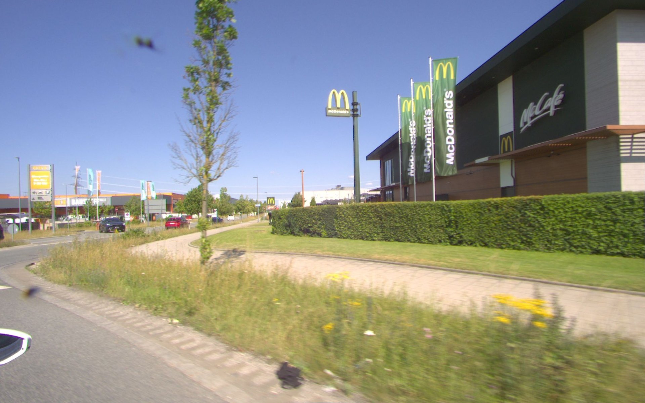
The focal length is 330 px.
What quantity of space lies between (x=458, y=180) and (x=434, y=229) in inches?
612

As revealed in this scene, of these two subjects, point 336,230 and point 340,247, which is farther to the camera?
point 336,230

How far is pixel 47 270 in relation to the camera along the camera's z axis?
856 centimetres

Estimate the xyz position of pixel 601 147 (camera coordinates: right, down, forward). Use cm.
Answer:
(1168, -241, 1383)

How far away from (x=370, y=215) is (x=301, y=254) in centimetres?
492

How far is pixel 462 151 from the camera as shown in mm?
25304

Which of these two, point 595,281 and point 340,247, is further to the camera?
point 340,247

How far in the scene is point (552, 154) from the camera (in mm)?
16486

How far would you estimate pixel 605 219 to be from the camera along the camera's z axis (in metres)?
8.83

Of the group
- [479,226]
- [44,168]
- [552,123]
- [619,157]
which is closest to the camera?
[479,226]

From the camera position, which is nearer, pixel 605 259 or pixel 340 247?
pixel 605 259

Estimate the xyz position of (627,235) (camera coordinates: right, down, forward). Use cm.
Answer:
(790, 70, 855)

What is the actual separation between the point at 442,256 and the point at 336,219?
7070 mm

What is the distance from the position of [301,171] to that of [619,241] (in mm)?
29731

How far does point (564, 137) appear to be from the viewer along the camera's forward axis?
15.7m

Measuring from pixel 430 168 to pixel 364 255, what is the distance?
14825mm

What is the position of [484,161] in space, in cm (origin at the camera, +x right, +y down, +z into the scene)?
(961, -265, 1960)

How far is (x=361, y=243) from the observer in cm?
1323

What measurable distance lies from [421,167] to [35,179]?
39342 mm

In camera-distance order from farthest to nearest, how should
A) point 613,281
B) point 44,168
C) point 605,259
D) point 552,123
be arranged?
1. point 44,168
2. point 552,123
3. point 605,259
4. point 613,281

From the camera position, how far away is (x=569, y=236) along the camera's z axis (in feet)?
31.1

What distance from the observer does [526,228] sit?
1018cm

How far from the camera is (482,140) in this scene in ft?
74.6
